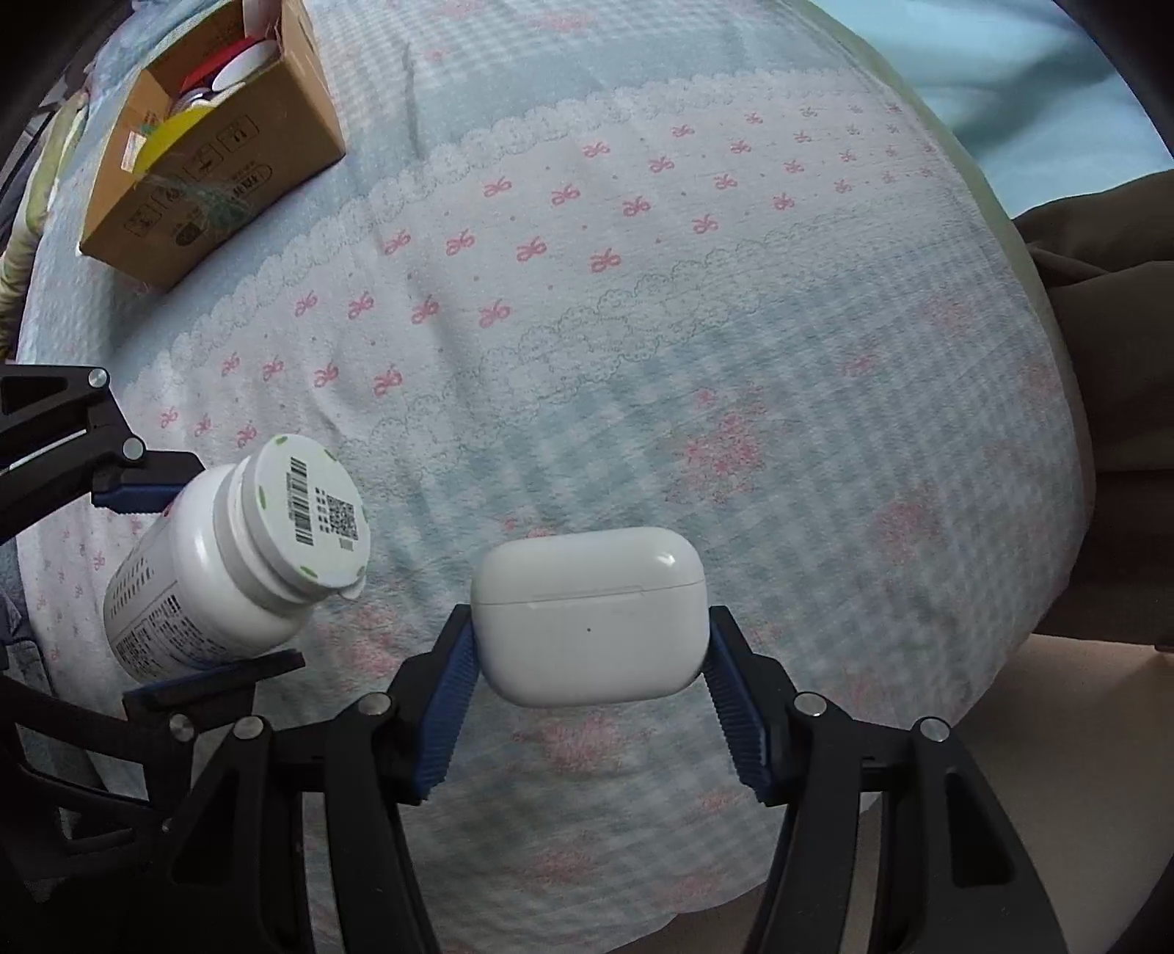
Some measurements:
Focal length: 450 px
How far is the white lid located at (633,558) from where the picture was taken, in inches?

I'd say 3.6 in.

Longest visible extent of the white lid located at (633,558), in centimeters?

Approximately 4.8 cm.

